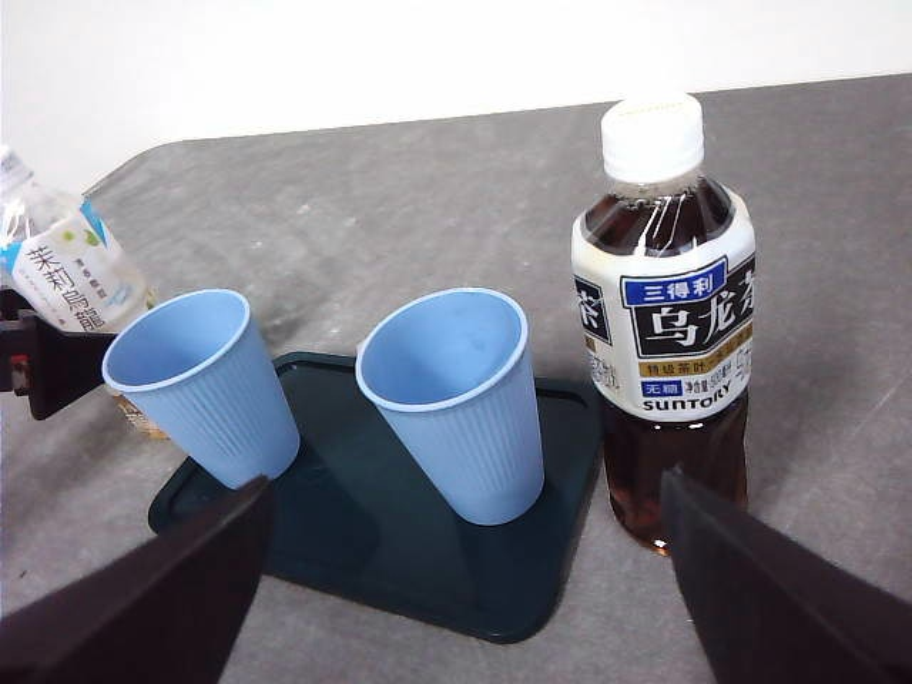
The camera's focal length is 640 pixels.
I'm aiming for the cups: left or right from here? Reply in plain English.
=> From what I can see, left.
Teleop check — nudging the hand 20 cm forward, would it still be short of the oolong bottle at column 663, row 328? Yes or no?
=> No
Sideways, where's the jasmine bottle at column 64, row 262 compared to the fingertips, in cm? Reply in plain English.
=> It comes to 22.1 cm to the left.
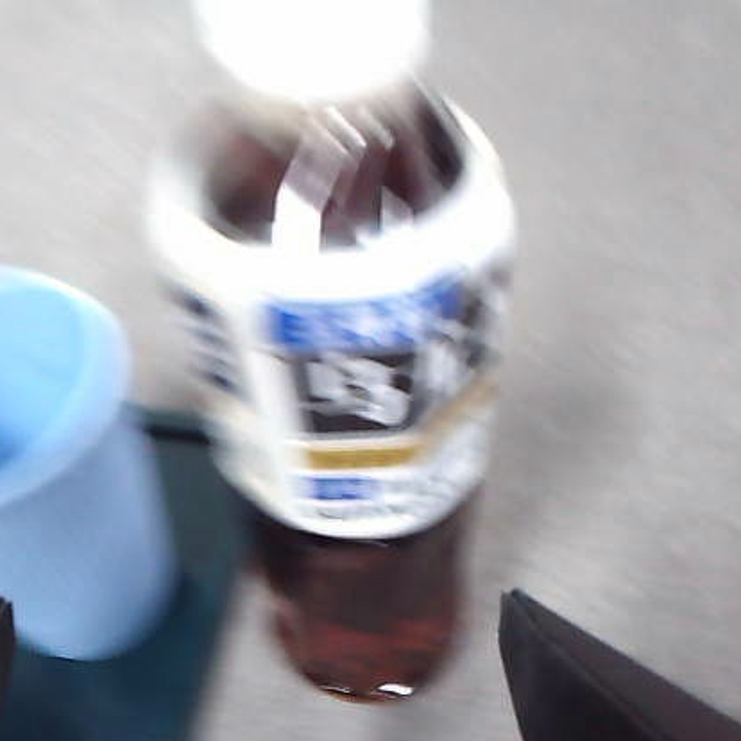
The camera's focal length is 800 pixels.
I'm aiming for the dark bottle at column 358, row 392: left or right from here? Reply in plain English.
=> From what I can see, right.
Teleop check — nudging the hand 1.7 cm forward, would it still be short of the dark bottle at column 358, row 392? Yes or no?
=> Yes
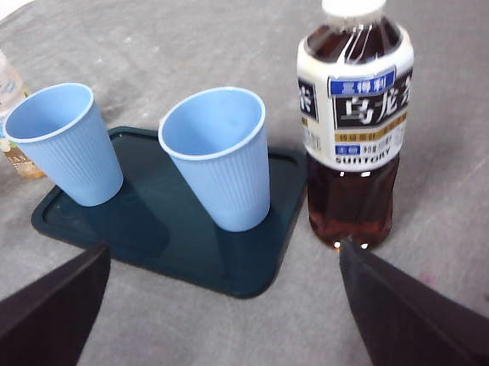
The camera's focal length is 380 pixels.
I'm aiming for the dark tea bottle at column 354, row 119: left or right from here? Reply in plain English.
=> From what I can see, right.
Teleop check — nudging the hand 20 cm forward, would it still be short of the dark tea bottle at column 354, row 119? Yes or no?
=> No
